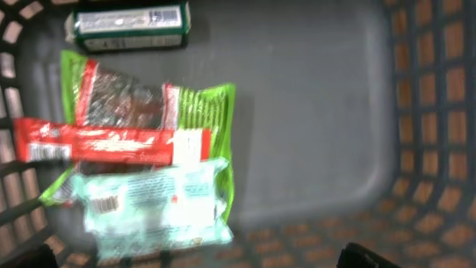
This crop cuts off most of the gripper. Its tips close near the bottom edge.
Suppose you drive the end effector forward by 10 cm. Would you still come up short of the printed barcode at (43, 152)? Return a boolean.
true

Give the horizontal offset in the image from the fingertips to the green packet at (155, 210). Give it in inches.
1.5 in to the left

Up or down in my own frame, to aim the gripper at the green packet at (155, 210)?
down

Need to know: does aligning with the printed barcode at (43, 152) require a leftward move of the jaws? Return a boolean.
true

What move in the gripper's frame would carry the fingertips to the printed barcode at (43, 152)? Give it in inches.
4.9 in to the left, 0.9 in down, 5.3 in forward

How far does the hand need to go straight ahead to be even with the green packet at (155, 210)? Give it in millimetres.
approximately 126 mm

